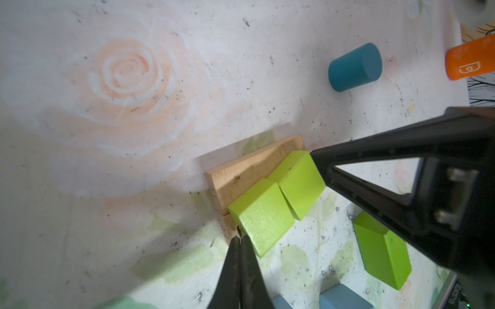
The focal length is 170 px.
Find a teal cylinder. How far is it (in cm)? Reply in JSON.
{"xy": [354, 69], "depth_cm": 14.5}
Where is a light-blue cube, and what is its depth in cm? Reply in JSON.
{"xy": [339, 297], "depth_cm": 15.3}
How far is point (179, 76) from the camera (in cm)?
10.6
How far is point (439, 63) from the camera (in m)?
0.284
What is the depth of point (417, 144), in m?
0.083
